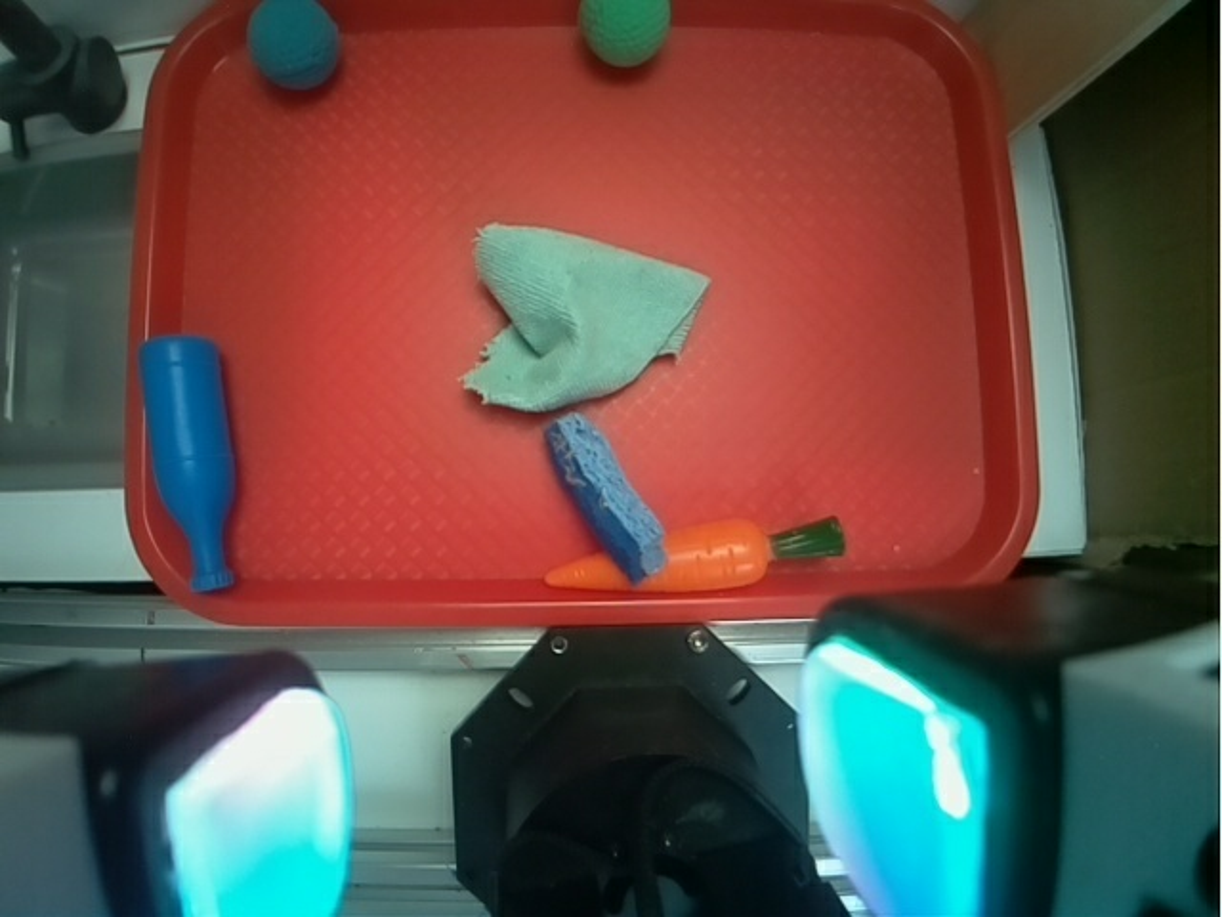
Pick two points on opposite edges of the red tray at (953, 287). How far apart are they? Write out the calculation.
Real size ≈ 41.1 cm
Opposite edges: (130, 313), (1024, 313)
Size in the image = 1024 − 130 = 894 px
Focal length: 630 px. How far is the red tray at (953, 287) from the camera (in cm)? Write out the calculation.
Depth = focal length × real size ÷ size in the image = 630 × 41.1 ÷ 894 = 29.0 cm
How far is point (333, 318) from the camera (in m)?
0.289
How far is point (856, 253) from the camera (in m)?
0.293
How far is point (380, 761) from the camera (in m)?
0.290
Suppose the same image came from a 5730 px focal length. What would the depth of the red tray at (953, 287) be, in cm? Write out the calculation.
Depth = focal length × real size ÷ size in the image = 5730 × 41.1 ÷ 894 = 263.4 cm
